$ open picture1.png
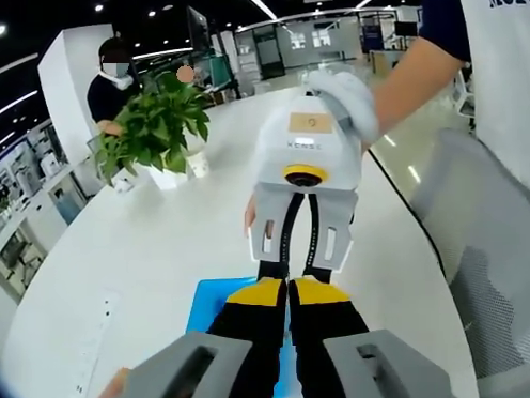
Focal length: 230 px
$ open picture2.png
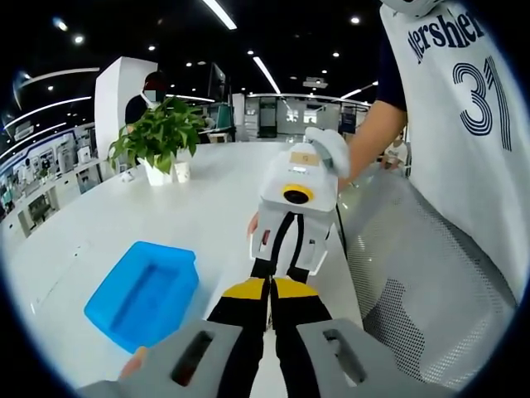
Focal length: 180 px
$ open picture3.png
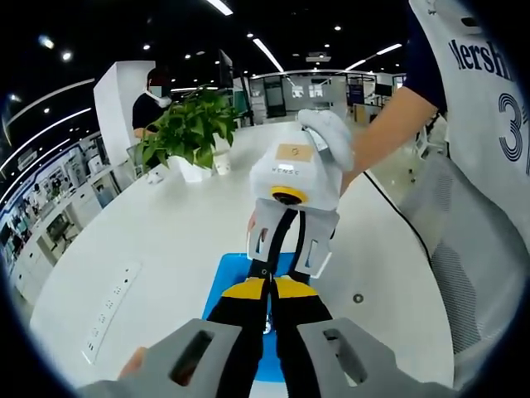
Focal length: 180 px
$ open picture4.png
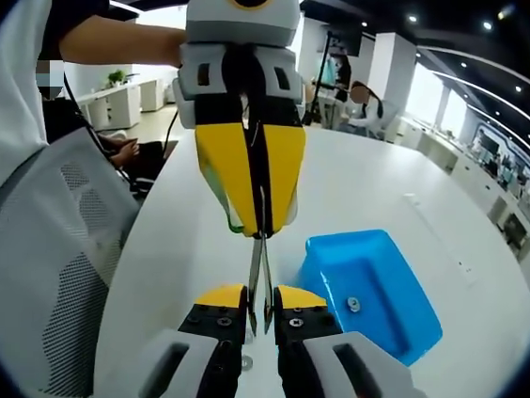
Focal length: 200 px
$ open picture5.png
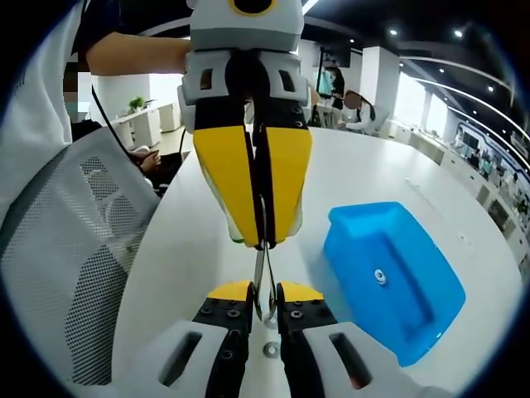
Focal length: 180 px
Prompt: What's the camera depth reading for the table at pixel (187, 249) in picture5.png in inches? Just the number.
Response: 7.3

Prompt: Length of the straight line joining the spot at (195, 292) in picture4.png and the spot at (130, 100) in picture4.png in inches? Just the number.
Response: 133.3

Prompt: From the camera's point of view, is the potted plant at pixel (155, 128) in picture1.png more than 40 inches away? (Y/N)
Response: N

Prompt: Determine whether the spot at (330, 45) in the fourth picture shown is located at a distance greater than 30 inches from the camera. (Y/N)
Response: Y

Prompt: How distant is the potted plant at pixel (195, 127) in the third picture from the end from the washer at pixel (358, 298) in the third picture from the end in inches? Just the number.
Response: 21.3

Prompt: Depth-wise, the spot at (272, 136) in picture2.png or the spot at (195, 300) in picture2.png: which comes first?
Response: spot at (195, 300) in picture2.png

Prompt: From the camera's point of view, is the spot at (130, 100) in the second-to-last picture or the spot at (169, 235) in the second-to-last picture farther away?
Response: spot at (130, 100) in the second-to-last picture

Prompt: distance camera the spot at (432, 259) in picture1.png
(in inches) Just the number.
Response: 10.5

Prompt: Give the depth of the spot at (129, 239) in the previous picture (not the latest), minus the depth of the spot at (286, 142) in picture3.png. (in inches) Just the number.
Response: 3.8

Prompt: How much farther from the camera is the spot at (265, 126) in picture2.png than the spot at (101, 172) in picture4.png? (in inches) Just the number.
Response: 194.8

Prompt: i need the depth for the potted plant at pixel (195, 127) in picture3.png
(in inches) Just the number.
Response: 17.4

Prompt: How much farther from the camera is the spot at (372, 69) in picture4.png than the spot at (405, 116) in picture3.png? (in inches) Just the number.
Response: 115.5

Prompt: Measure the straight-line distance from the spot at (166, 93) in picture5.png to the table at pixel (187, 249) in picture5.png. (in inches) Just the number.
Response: 183.8

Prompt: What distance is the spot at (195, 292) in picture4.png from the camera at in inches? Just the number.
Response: 7.5

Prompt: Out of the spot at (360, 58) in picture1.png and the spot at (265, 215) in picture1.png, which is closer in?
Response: spot at (265, 215) in picture1.png

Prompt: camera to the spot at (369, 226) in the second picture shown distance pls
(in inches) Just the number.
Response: 11.3

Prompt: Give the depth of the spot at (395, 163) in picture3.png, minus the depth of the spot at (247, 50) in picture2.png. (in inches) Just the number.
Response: -18.9

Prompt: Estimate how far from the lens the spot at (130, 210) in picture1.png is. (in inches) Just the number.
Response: 25.7

